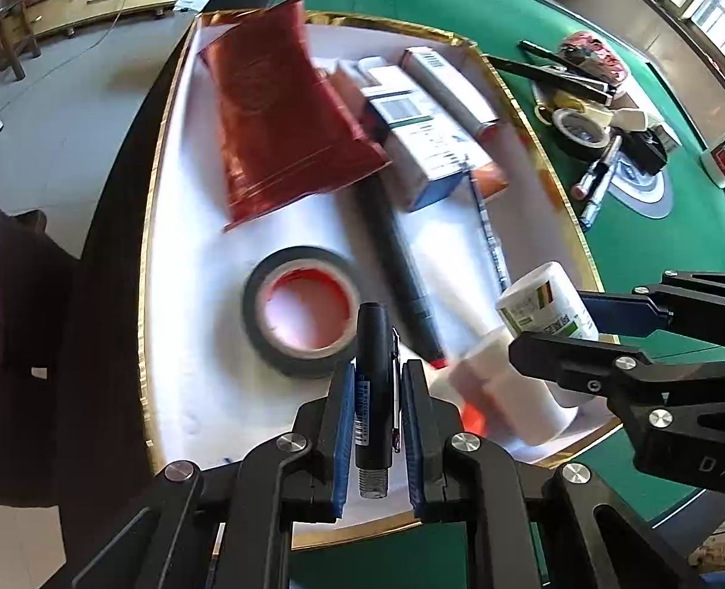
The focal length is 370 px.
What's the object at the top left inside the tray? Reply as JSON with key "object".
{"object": "red foil packet"}
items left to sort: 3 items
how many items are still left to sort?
There are 3 items left to sort.
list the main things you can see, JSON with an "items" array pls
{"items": ["white tray with gold rim", "red foil packet", "roll of tape", "black markers", "small boxes", "white bottles", "pens", "black gripper jaws", "green table surface"]}
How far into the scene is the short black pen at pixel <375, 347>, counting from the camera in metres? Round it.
About 0.12 m
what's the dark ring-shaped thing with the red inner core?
a roll of tape
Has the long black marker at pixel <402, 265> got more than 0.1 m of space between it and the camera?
Yes
